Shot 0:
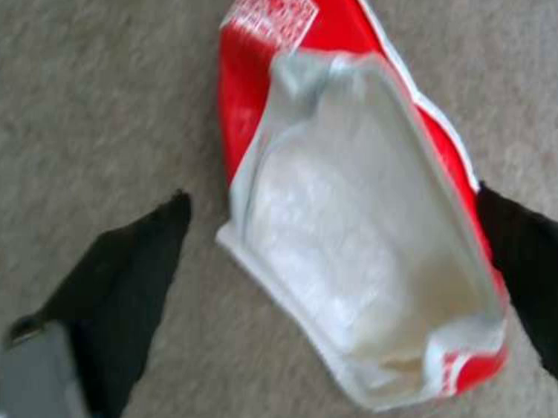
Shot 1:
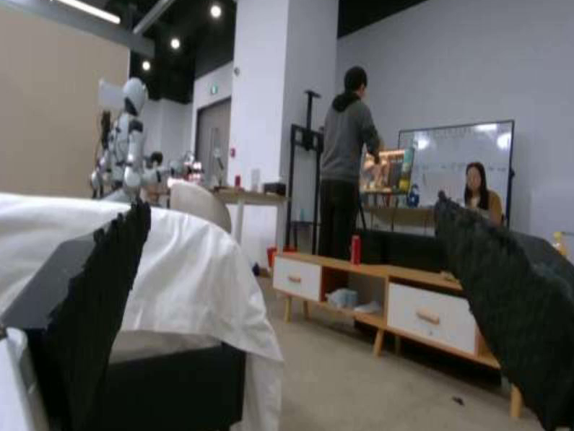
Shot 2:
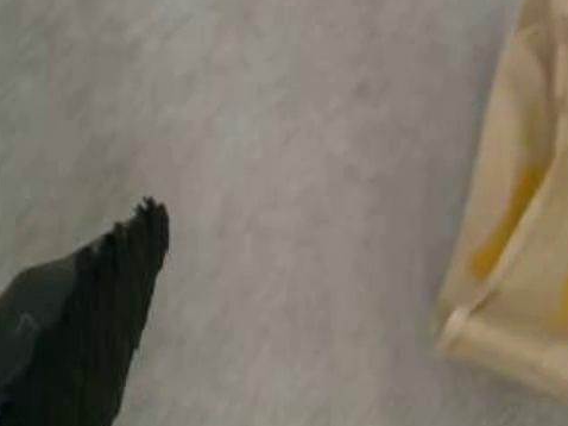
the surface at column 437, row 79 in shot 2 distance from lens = 32.8 cm
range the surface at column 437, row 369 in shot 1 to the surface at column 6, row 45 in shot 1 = 412.5 cm
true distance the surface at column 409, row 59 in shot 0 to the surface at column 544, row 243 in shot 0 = 12.8 cm
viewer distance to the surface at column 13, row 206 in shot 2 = 39.7 cm
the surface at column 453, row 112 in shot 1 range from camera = 471.5 cm
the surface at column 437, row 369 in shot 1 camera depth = 191.9 cm
